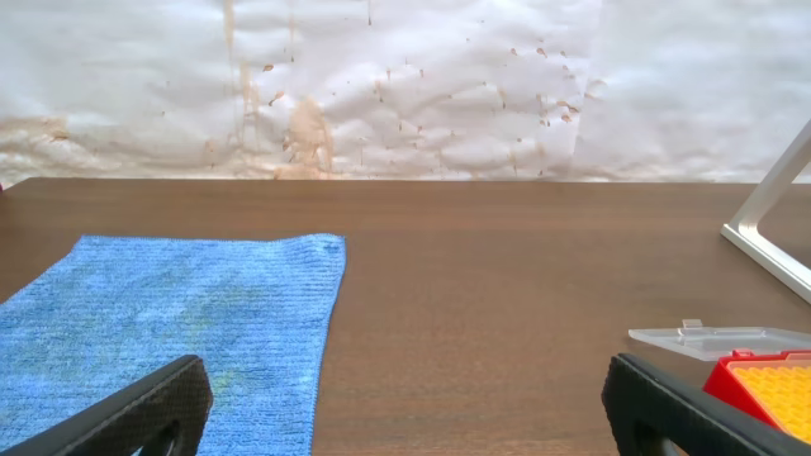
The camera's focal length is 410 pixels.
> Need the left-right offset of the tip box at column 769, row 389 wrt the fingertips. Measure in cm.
21.2 cm to the right
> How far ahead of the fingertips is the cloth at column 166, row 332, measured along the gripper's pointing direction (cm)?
18.1 cm
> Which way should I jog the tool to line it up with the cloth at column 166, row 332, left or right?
left
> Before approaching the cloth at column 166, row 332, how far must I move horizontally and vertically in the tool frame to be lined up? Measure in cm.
20.2 cm to the left and 15.3 cm down
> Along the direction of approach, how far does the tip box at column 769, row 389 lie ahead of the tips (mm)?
116 mm
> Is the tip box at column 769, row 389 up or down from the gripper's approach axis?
down
